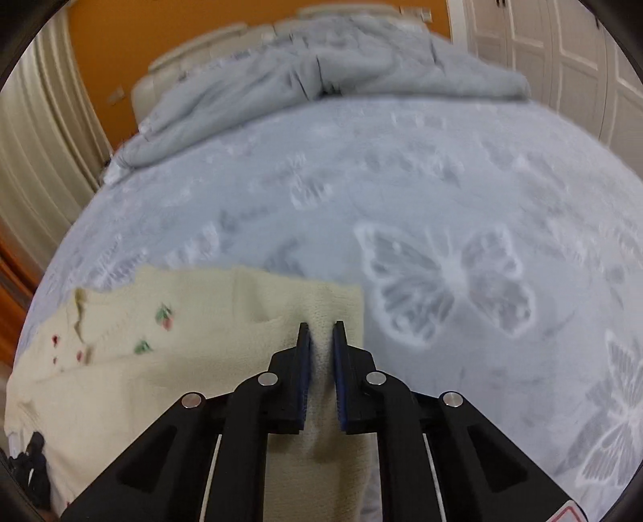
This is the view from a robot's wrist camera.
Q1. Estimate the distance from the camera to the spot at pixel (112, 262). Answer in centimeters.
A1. around 25.7 centimeters

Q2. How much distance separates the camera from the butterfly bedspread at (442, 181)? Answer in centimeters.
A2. around 22.2 centimeters

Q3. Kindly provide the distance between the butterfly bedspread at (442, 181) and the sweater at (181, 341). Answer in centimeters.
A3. around 26.9 centimeters

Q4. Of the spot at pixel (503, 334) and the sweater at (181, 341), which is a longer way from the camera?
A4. the sweater at (181, 341)

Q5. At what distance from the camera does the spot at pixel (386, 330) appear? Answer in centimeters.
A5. around 13.8 centimeters

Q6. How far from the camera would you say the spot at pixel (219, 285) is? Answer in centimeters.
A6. around 16.5 centimeters

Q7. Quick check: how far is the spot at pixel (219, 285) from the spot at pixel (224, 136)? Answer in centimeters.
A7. around 48.3 centimeters

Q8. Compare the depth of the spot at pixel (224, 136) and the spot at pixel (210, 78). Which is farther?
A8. the spot at pixel (210, 78)

